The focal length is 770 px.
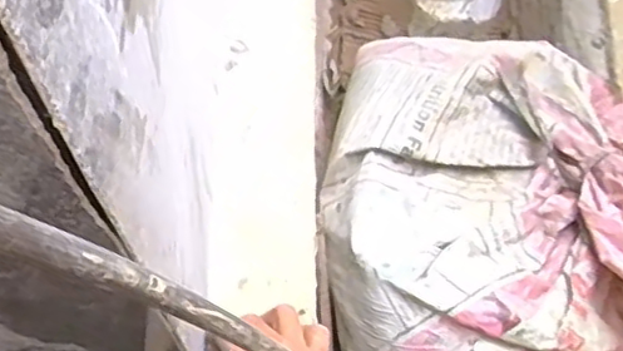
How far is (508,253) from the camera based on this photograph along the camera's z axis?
2.158 feet

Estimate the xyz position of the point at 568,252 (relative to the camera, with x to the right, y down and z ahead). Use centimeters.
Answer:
(22.1, 6.6, 66.1)

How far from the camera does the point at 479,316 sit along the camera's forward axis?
1.965 feet

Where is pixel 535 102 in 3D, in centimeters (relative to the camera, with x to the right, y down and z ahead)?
(20.9, -6.8, 72.3)

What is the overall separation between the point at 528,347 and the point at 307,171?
0.232m

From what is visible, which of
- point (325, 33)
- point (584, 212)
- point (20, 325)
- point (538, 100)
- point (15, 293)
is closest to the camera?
point (15, 293)

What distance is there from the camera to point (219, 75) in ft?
2.246

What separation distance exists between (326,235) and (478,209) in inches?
5.44

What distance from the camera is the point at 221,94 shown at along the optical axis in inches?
26.71

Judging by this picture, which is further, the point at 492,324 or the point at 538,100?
the point at 538,100

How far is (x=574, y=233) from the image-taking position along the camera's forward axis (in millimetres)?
672

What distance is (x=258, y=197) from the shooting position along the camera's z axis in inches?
25.68

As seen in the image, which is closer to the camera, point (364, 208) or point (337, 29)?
point (364, 208)

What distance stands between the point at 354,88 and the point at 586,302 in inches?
12.38

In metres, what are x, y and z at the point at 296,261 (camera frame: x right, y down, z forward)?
(-0.012, 0.071, 0.629)

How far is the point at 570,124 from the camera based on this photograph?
704 mm

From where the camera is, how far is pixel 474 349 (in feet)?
1.987

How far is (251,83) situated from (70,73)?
0.500 m

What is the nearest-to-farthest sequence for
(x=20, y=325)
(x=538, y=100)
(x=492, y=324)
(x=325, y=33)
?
(x=20, y=325) → (x=492, y=324) → (x=538, y=100) → (x=325, y=33)

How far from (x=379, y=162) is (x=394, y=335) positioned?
16.7 cm

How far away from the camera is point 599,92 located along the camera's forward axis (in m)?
0.739

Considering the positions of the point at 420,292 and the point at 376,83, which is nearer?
the point at 420,292

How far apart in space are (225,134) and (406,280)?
0.657ft
